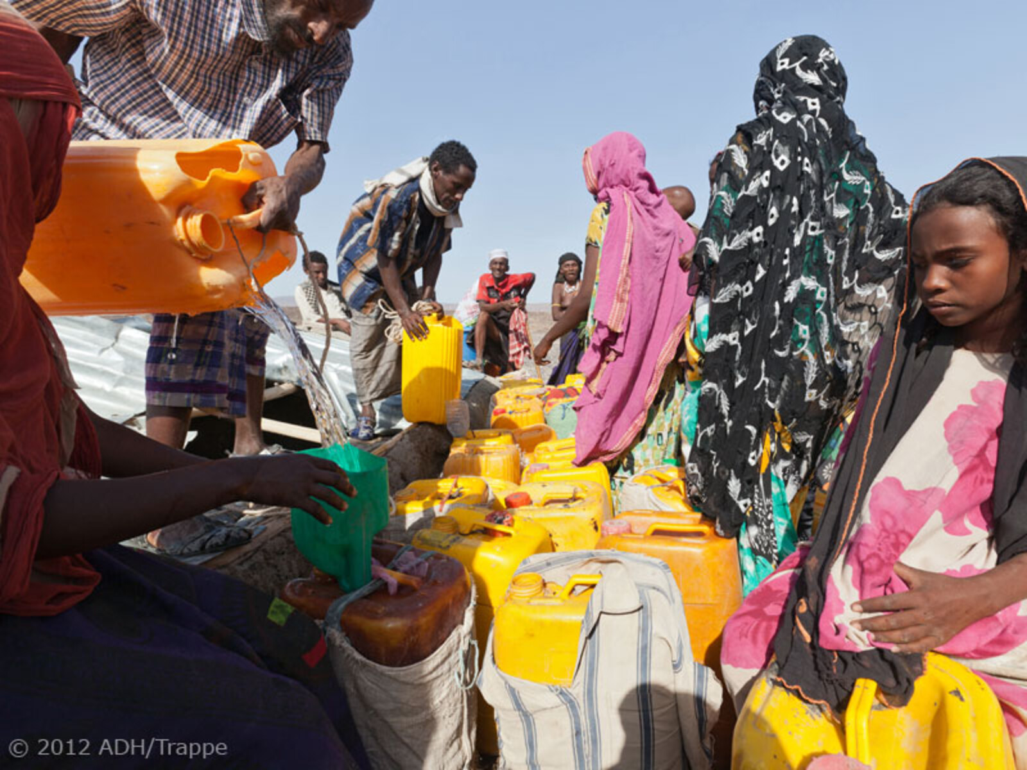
Question: how far away is the yellow plastic jerrycan at (153, 230) from the camera in this shot
Answer: The camera sees the yellow plastic jerrycan at (153, 230) at a depth of 115.8 centimetres.

Question: What is the depth value of the black patterned headscarf at (790, 287)?
Answer: The black patterned headscarf at (790, 287) lies at roughly 154.7 centimetres from the camera.

Question: What's the range from the camera to the checked shirt sleeve at (325, 88)?
Answer: The z-distance from the camera to the checked shirt sleeve at (325, 88) is 160.5 centimetres.

Question: Quick one: depth of the green plastic container?
Answer: Measured from the camera, the green plastic container is 115.3 centimetres away.

Question: Tell me how far into the scene the sandal at (198, 540) sits, measured from the camera.
Answer: The distance from the camera to the sandal at (198, 540) is 141.4 centimetres.

Question: does the spot at pixel (904, 637) sit closer to the lens than the spot at pixel (891, 411) does
Answer: yes

Question: Can you estimate how far the checked shirt sleeve at (325, 88) is from the sandal at (198, 540)?
Answer: The segment joining the sandal at (198, 540) and the checked shirt sleeve at (325, 88) has a length of 98.7 centimetres.

